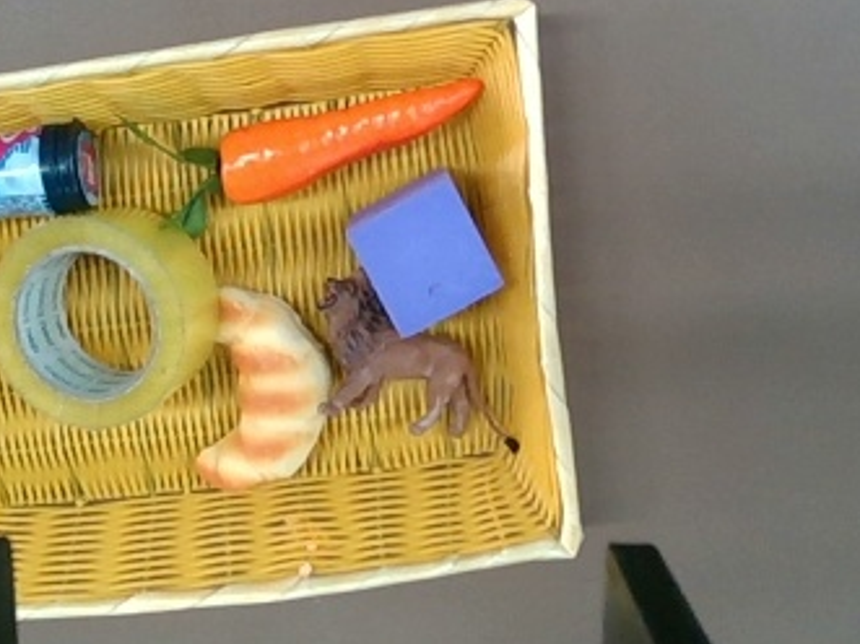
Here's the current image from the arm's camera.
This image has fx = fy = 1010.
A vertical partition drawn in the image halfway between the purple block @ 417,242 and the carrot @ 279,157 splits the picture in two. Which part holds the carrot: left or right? Left
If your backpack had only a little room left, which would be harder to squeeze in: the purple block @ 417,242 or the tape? The tape
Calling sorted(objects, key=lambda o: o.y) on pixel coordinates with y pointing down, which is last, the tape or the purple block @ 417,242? The tape
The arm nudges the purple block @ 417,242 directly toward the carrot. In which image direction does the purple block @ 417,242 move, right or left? Left
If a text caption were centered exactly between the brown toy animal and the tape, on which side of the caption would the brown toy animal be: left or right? Right
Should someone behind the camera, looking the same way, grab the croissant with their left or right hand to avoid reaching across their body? Left
